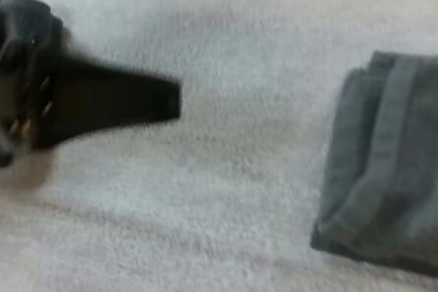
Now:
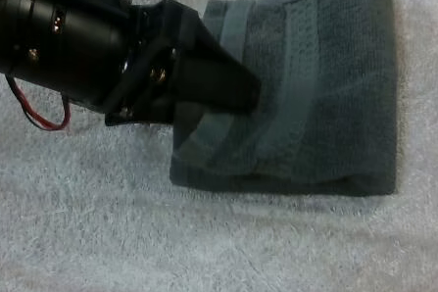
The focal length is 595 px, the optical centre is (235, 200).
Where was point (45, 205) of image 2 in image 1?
[186, 252]
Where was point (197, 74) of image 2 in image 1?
moved
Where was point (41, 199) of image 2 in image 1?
[183, 245]
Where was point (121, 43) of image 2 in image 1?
moved
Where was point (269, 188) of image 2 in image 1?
[423, 270]
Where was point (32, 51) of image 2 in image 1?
moved
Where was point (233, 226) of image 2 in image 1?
out of view
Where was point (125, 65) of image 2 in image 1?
moved
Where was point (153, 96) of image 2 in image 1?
moved
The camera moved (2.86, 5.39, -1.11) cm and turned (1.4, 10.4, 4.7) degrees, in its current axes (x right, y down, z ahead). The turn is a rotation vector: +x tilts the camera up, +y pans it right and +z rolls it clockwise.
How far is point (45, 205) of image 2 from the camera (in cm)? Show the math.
In image 1: (186, 252)
Lens distortion: small
Corrected for the turn = (186, 252) rotated by (-1.4, -10.4, -4.7) degrees = (79, 277)
Parallax in y = 277 - 205 = 72 px
Pixels from centre = 277 - 200 = 77 px
Depth = (focal length * move down - pixels from centre * move ahead) / parallax = (595 * 5.39 - 77 * (-1.11)) / 72 = (3207.05 - (-85.47)) / 72 = 3292.52 / 72 = 45.7 cm
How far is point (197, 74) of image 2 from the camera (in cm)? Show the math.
In image 1: it moved, so can't triangulate
Estimated depth ~ 35.5 cm
